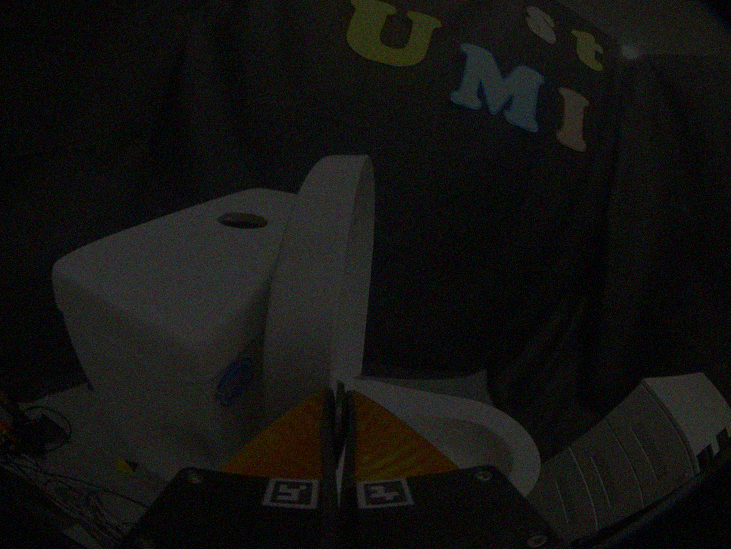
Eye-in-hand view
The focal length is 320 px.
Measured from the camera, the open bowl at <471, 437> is 52 centimeters away.
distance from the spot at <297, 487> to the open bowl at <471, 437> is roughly 58 centimeters
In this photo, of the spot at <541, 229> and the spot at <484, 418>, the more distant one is the spot at <541, 229>.
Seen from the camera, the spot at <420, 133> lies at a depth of 93 centimeters.
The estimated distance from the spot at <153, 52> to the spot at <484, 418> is 132 centimeters.
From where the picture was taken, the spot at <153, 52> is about 51 centimeters away.
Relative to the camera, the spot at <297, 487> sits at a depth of 7 centimeters.
